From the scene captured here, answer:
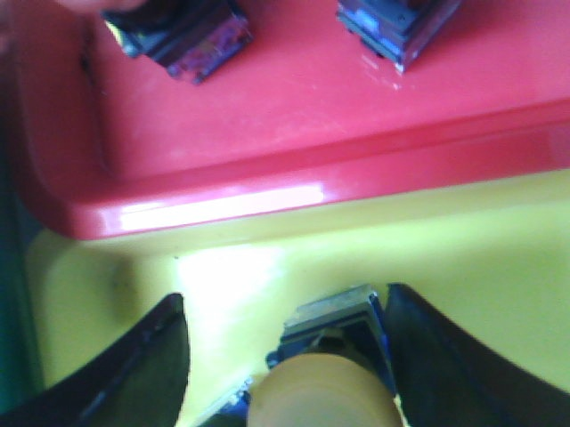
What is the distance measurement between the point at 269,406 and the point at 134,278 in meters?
0.116

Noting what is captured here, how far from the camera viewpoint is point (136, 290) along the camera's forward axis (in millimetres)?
201

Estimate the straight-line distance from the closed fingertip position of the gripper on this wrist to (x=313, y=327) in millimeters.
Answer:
31

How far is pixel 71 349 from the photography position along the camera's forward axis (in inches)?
7.03

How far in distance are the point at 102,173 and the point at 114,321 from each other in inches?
2.67

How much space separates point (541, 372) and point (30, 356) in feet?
0.602

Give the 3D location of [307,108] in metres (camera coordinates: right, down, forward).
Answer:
(0.011, -0.039, 0.182)

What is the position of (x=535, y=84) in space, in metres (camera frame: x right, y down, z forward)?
(0.094, -0.044, 0.164)

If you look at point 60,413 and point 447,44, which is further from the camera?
point 447,44

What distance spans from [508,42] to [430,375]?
13.5 centimetres

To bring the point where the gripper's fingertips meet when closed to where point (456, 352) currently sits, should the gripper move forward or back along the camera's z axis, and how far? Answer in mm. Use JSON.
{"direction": "back", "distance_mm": 36}

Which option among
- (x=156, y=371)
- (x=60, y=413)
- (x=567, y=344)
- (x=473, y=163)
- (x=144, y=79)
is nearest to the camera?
(x=60, y=413)

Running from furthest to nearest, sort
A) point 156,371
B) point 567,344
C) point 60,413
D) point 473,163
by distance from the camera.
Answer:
point 567,344 > point 473,163 > point 156,371 > point 60,413

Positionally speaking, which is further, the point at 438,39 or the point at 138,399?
the point at 438,39

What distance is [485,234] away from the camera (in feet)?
0.556

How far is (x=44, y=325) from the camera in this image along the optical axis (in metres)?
0.166

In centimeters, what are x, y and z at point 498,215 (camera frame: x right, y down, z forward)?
(8.2, 0.5, 16.8)

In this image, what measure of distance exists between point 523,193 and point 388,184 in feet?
0.169

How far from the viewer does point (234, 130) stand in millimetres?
189

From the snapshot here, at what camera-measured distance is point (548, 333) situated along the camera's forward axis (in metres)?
0.166

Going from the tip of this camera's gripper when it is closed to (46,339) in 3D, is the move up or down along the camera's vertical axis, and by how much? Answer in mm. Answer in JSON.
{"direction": "down", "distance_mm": 19}

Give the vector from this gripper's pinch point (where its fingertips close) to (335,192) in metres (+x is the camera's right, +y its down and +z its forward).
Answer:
(0.015, -0.036, 0.034)

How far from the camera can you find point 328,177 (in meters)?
0.151

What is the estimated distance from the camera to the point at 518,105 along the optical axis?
16.5 centimetres

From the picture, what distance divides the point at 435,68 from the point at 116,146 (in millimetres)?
141

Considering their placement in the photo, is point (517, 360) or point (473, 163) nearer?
point (473, 163)

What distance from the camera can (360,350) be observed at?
0.136 m
